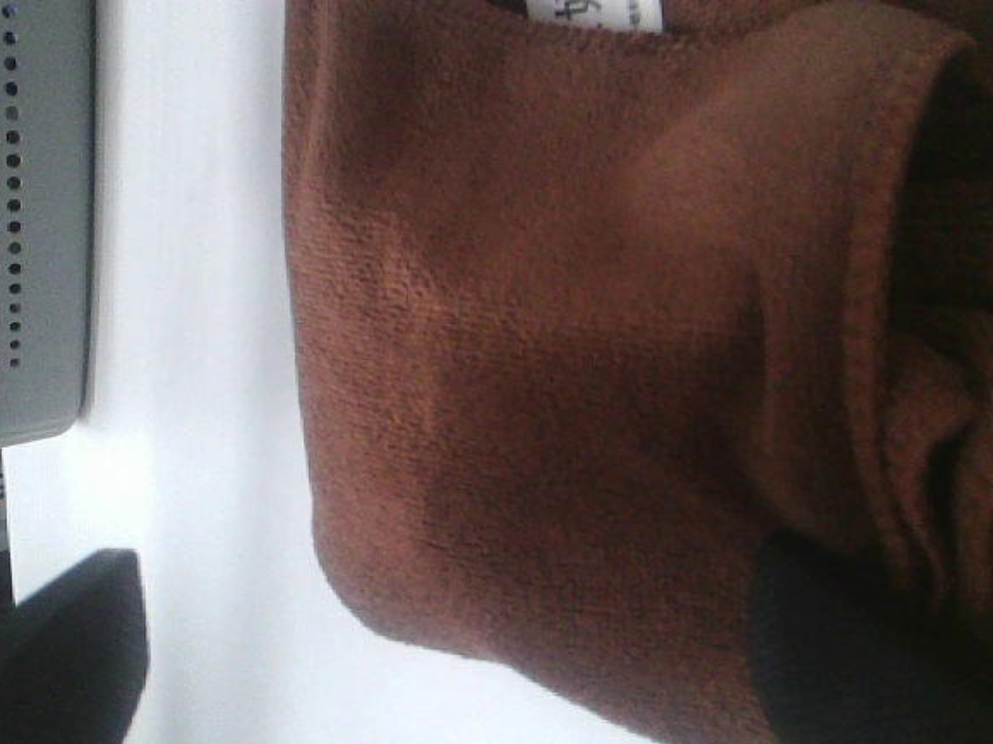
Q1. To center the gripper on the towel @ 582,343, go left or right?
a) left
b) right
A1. b)

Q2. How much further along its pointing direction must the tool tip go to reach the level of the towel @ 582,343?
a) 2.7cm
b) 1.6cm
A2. a)

